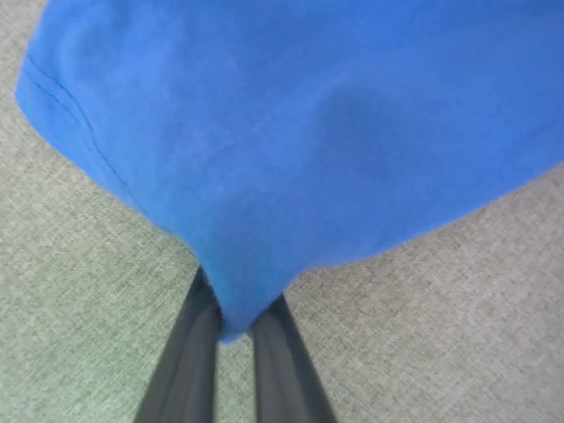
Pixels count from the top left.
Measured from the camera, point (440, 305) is 11.9 cm away.
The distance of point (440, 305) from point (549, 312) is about 4.5 cm.
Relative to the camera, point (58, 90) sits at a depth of 10.3 cm.
